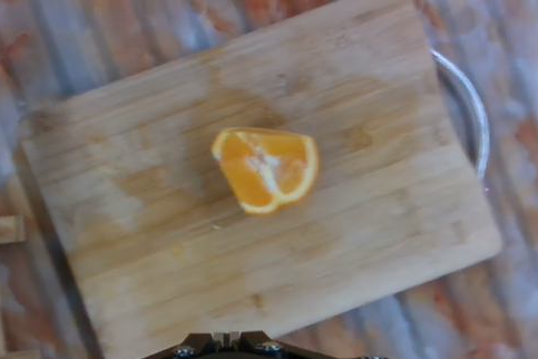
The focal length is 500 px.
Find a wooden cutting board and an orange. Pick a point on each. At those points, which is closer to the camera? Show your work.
Wooden cutting board: at (188, 267), depth ≈ 40.2 cm
Orange: at (267, 157), depth ≈ 36.5 cm
Comparison: 36.5 < 40.2
Answer: orange
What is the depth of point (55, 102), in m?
0.41
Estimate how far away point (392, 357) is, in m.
0.42
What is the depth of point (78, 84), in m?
0.41
